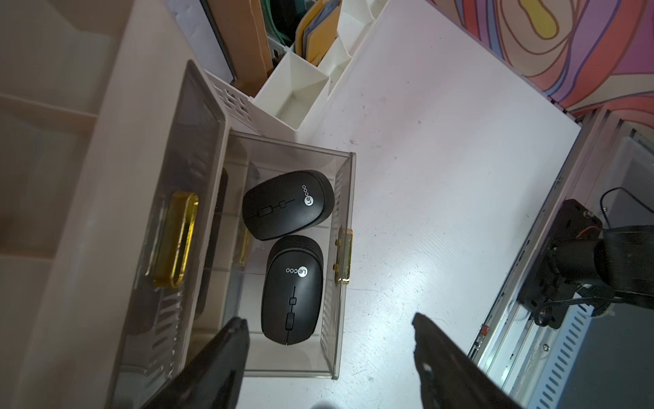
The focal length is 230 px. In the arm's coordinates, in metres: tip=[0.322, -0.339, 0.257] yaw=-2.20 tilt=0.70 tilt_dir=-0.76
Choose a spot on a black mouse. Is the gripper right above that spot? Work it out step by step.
Black mouse: pixel (294, 271)
Going straight down, the gripper lands at: (312, 287)
Error right in the image ~ -0.020 m
Error up in the image ~ 0.015 m
Image right, in the arm's axes = (cos(yaw), sin(yaw)) = (cos(-2.20), sin(-2.20)) = (-0.589, -0.808)
Image up, in the arm's axes = (-sin(yaw), cos(yaw)) = (0.808, -0.589)
Move = error right * image right + error up * image up = -0.020 * (-0.589, -0.808) + 0.015 * (0.808, -0.589) = (0.024, 0.007) m
Target = tip + move = (0.322, -0.339) + (0.024, 0.007) = (0.346, -0.332) m
Distance to move = sqrt(0.024**2 + 0.007**2) = 0.025 m
Lined up (within 0.02 m)? 0.025 >= 0.02, so no
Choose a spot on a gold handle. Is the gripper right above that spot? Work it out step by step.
Gold handle: pixel (182, 209)
Going straight down, the gripper lands at: (312, 287)
Error right in the image ~ -0.081 m
Error up in the image ~ 0.054 m
Image right, in the arm's axes = (cos(yaw), sin(yaw)) = (cos(-2.20), sin(-2.20)) = (-0.589, -0.808)
Image up, in the arm's axes = (-sin(yaw), cos(yaw)) = (0.808, -0.589)
Move = error right * image right + error up * image up = -0.081 * (-0.589, -0.808) + 0.054 * (0.808, -0.589) = (0.091, 0.034) m
Target = tip + move = (0.322, -0.339) + (0.091, 0.034) = (0.413, -0.305) m
Distance to move = sqrt(0.091**2 + 0.034**2) = 0.097 m
Lined up (within 0.02 m)? 0.097 >= 0.02, so no
